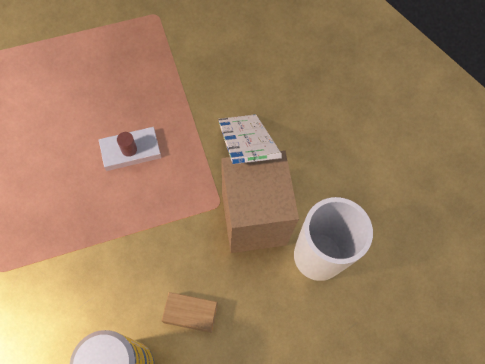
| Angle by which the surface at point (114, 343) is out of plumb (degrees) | 90 |
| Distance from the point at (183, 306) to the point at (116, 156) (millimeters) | 200 |
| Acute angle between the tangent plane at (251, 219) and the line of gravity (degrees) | 90 |
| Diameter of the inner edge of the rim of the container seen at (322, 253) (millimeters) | 57 |
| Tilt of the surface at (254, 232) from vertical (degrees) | 0 |
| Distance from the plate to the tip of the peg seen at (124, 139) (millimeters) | 29 |
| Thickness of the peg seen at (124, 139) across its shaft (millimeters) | 19 |
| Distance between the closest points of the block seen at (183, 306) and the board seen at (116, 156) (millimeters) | 167 |
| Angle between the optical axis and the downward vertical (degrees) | 22 |
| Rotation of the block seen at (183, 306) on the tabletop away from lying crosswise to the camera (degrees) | 11 |
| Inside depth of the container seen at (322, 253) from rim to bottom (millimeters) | 104 |
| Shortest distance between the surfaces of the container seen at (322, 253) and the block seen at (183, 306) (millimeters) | 99 |
